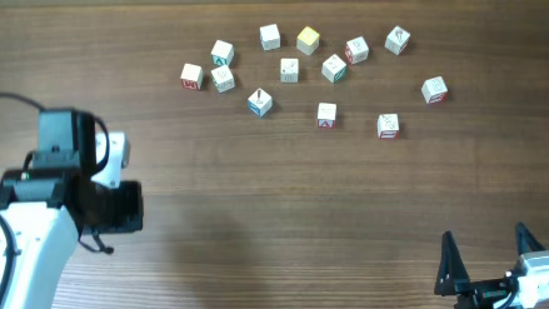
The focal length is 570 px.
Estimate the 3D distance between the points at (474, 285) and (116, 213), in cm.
44.1
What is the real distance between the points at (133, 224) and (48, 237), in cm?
21.5
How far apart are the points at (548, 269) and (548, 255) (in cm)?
1.9
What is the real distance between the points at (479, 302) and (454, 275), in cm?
4.1
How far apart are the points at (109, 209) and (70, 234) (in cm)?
14.3
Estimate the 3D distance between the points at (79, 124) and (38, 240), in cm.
17.8
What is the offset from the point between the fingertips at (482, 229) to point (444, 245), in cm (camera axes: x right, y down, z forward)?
-5.1, 2.1, -0.7
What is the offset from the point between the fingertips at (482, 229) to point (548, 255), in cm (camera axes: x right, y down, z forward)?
6.7, 3.2, -3.7
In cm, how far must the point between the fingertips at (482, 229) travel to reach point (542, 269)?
8.6
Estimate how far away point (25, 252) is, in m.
0.49
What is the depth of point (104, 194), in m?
0.67
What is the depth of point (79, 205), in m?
0.56
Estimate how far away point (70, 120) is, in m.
0.60
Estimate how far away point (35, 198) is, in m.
0.53
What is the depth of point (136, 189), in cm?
72.1
